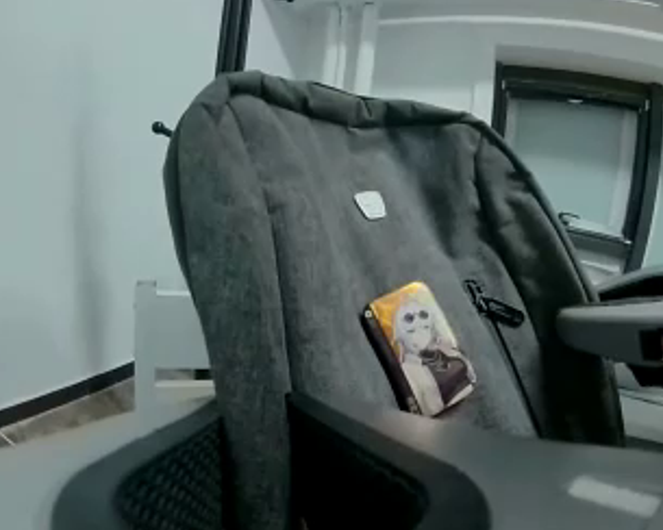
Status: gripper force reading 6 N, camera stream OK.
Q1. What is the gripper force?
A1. The gripper force is 6 N.

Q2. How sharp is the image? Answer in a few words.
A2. Slightly soft and low resolution

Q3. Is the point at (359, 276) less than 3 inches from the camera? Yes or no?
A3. no

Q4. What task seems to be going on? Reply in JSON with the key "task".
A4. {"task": "possibly handling the small case resting against the backpack"}

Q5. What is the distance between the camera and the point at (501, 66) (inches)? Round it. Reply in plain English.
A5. The distance between the lens and the point at (501, 66) is 67 inches.

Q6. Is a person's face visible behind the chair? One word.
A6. No

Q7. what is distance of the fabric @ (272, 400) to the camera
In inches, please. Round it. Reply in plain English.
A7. In camera coordinates, the fabric @ (272, 400) has a depth of 4 inches.

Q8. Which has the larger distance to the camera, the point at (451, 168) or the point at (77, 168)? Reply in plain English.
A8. For the point at (451, 168) versus the point at (77, 168), the deeper object is the point at (77, 168).

